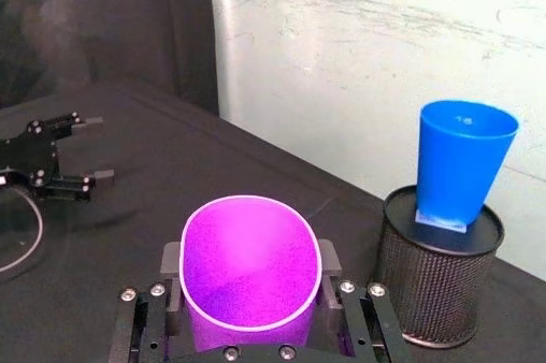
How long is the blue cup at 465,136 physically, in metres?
0.092
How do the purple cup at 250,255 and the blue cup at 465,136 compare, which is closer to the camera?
purple cup
